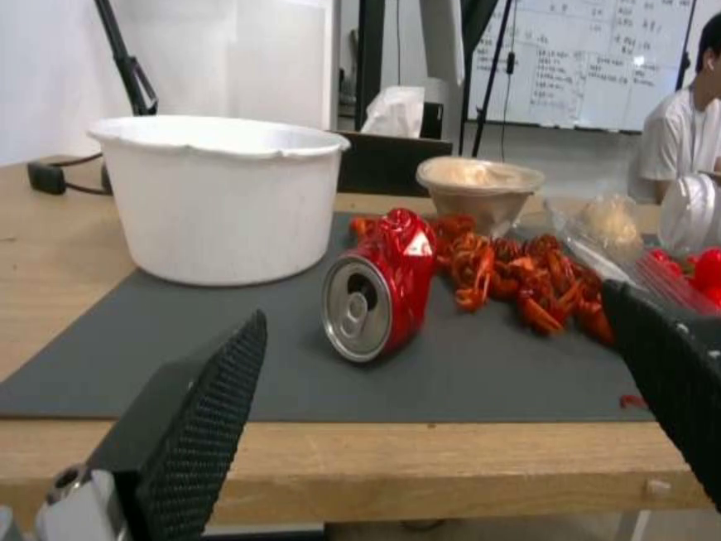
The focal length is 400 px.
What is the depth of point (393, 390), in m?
0.249
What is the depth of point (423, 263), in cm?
32.5
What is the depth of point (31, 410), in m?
0.204
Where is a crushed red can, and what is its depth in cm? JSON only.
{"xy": [377, 287], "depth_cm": 25.3}
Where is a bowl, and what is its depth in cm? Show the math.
Pixel: (489, 191)
Edge pixels: (418, 181), (523, 205)
Span in the image = √((523 − 418)² + (205 − 181)²) = 108 px
Physical span ≈ 12.7 cm
Distance = focal length × physical span / span in the image = 400 × 12.7 / 108 = 47.0 cm
